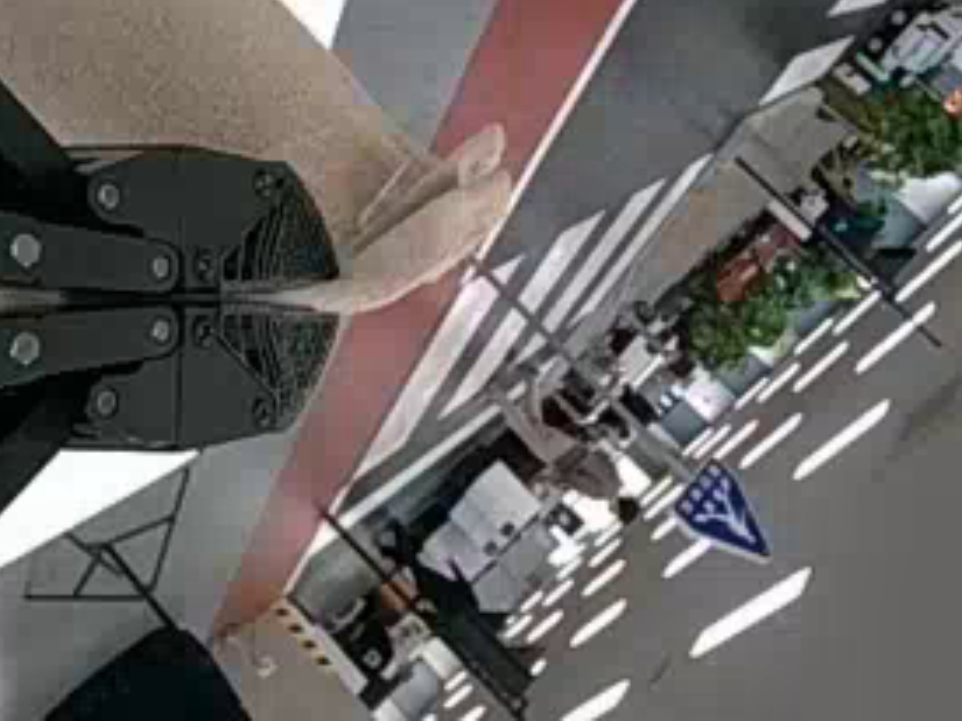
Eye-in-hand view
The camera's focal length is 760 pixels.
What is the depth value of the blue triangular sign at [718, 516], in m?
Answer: Somewhere near 3.422m.
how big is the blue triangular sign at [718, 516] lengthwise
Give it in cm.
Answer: My estimate is 43.3cm.
